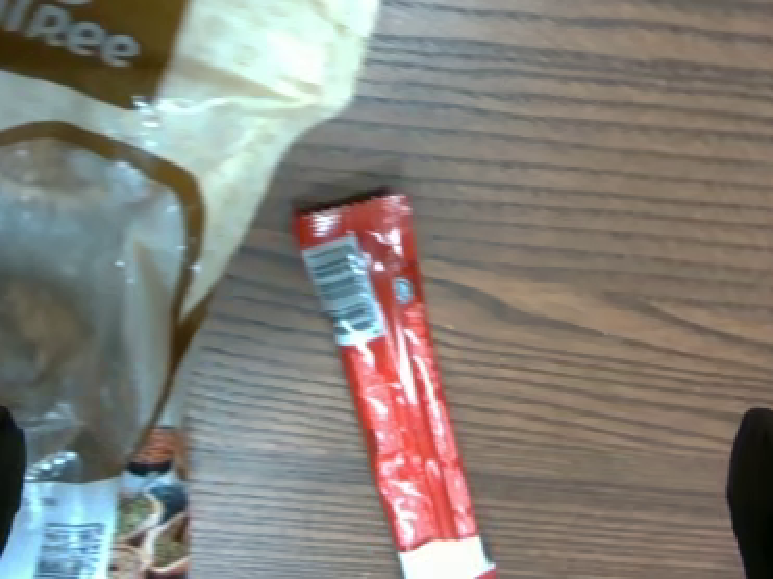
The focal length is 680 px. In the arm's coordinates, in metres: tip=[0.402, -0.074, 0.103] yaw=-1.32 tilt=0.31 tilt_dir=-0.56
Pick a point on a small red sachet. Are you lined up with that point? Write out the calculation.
Small red sachet: pixel (355, 236)
Going straight down, the gripper lands at: (279, 231)
Error right in the image ≈ 0.021 m
Error up in the image ≈ 0.000 m
Image right, in the arm's axes = (cos(yaw), sin(yaw)) = (cos(-1.32), sin(-1.32)) = (0.248, -0.969)
Image up, in the arm's axes = (-sin(yaw), cos(yaw)) = (0.969, 0.248)
Move = error right · image right + error up · image up = 0.021 · (0.248, -0.969) + 0.000 · (0.969, 0.248) = (0.005, -0.020) m
New position = tip + move = (0.402, -0.074) + (0.005, -0.020) = (0.407, -0.094) m
Distance to move = √(0.005² + (-0.020)²) = 0.021 m
Lined up (within 0.02 m)? 0.021 ≥ 0.02, so no
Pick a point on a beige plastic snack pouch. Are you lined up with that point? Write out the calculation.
Beige plastic snack pouch: pixel (36, 17)
Going straight down, the gripper lands at: (279, 231)
Error right in the image ≈ -0.055 m
Error up in the image ≈ 0.059 m
Image right, in the arm's axes = (cos(yaw), sin(yaw)) = (cos(-1.32), sin(-1.32)) = (0.248, -0.969)
Image up, in the arm's axes = (-sin(yaw), cos(yaw)) = (0.969, 0.248)
Move = error right · image right + error up · image up = -0.055 · (0.248, -0.969) + 0.059 · (0.969, 0.248) = (0.044, 0.068) m
New position = tip + move = (0.402, -0.074) + (0.044, 0.068) = (0.446, -0.006) m
Distance to move = √(0.044² + 0.068²) = 0.081 m
Lined up (within 0.02 m)? 0.081 ≥ 0.02, so no
